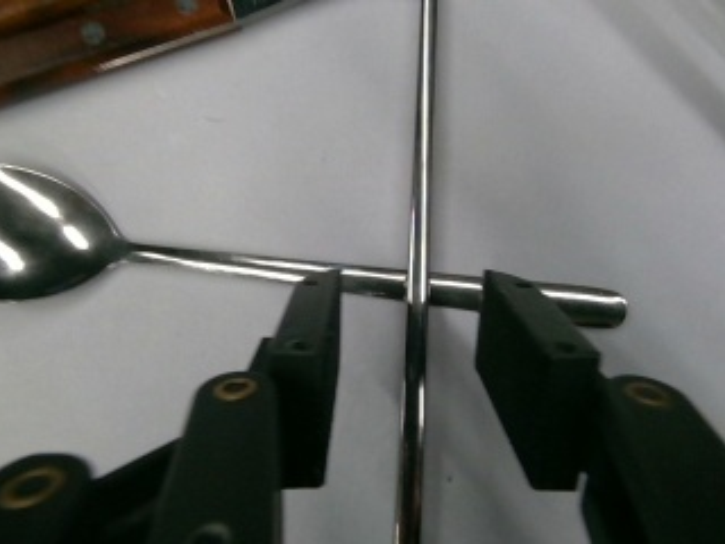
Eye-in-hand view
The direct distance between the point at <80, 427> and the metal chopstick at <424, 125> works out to 0.122 metres.
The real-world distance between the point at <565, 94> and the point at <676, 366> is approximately 0.076 metres.
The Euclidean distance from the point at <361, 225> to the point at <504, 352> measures 0.057 metres.
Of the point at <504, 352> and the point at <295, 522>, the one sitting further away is the point at <295, 522>.
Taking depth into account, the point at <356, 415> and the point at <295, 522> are 0.031 metres apart.
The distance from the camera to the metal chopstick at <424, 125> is 0.132 metres.
